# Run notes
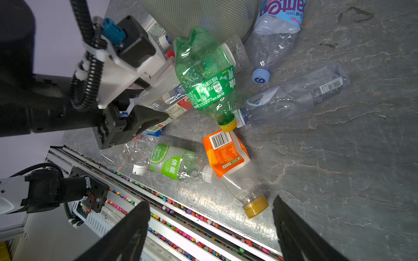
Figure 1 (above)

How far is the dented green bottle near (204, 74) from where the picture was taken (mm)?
around 188 millimeters
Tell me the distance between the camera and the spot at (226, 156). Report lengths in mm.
around 262 millimeters
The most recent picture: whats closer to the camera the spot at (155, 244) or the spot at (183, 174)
the spot at (183, 174)
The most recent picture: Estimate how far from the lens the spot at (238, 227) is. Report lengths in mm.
around 272 millimeters
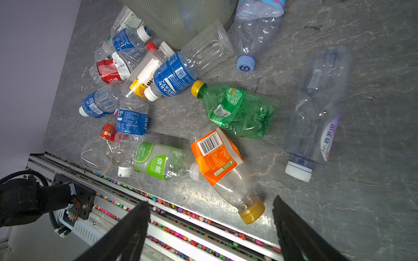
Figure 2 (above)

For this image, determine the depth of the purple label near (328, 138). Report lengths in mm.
around 196 millimeters
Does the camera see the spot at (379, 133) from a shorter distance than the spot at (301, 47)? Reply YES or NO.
YES
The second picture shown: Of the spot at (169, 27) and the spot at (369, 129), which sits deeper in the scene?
the spot at (169, 27)
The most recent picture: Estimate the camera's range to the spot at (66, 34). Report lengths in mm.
around 591 millimeters
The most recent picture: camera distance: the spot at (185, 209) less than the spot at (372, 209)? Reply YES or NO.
NO
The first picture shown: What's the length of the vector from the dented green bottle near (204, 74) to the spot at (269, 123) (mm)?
around 169 millimeters
